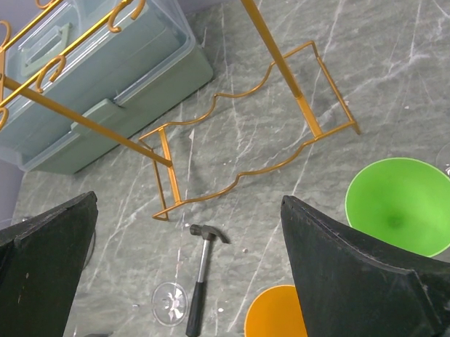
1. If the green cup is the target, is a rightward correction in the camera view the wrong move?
no
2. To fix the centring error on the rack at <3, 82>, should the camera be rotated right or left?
left
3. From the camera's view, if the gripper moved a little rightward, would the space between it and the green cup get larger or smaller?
smaller
